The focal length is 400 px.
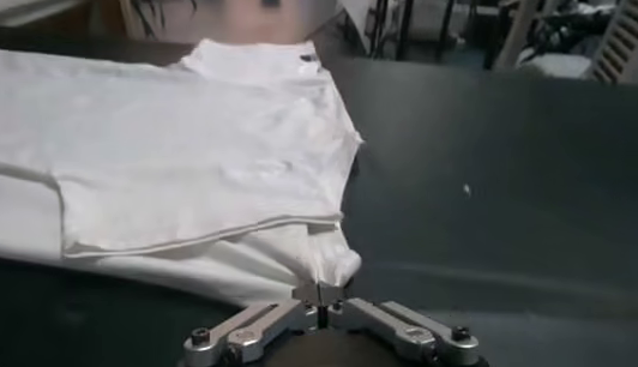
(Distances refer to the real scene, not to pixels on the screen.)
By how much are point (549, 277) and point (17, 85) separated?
0.55 metres

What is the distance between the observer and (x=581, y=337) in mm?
233

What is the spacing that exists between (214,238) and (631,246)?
304mm

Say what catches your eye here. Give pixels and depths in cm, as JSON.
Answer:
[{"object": "cloth", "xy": [152, 151], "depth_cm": 32.8}]

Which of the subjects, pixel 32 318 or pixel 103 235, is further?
pixel 103 235

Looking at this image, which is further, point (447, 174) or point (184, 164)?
point (447, 174)

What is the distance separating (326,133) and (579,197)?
22.6 cm

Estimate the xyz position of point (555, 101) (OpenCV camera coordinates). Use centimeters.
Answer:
(29.5, -10.2, 50.9)

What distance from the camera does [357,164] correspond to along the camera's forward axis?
36.6 centimetres

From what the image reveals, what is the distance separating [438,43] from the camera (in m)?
3.41

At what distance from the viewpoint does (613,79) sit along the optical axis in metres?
1.08

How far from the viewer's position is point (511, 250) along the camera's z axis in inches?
11.35

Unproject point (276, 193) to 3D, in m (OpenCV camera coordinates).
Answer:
(-0.032, 0.008, 0.290)

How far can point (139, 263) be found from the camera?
0.25m

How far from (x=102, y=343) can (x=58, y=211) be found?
114mm

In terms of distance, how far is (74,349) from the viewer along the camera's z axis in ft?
0.66

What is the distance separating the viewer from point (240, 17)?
3.94m

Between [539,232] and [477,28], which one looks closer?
[539,232]
